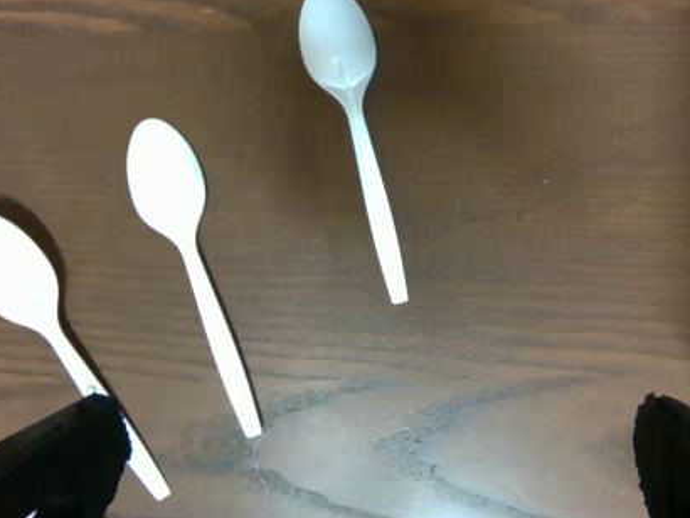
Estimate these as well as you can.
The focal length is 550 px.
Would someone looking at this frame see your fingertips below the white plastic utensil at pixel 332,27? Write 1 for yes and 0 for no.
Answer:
1.
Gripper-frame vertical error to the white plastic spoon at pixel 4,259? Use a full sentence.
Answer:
The TCP, moving up or down in gripper coordinates to center on the white plastic spoon at pixel 4,259, needs to go 5.8 cm down.
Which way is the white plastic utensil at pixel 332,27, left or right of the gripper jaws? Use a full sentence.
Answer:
To grasp the white plastic utensil at pixel 332,27, the jaws have to slide left.
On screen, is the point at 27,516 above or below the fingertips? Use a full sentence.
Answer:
In the camera image, the point at 27,516 is below the fingertips.
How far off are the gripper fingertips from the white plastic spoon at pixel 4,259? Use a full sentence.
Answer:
Measured from the fingertips, the white plastic spoon at pixel 4,259 is 25.2 cm away.
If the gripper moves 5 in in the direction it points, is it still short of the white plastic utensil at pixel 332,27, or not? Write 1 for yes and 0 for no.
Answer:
1
